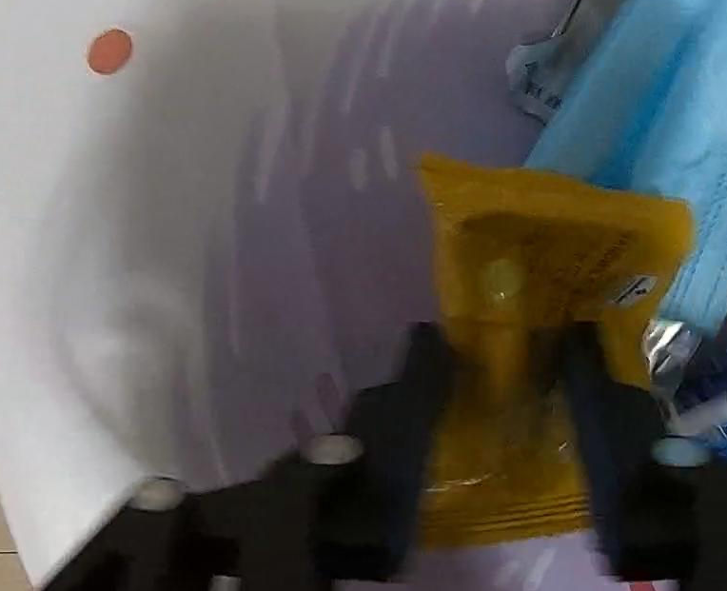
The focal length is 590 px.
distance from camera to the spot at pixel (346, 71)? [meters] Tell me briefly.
The camera is separated from the spot at pixel (346, 71) by 0.134 m.
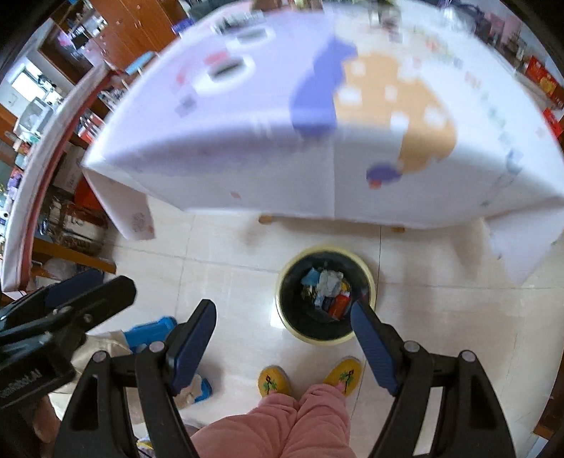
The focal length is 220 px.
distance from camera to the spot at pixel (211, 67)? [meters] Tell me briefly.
The camera is separated from the spot at pixel (211, 67) by 0.188 m.
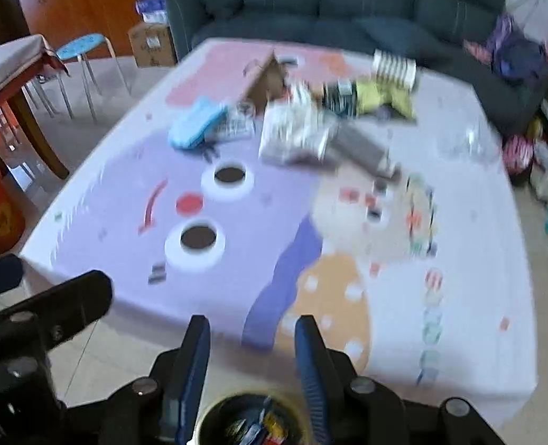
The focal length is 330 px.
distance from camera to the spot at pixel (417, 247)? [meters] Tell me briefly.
The camera is separated from the spot at pixel (417, 247) by 0.345 m.
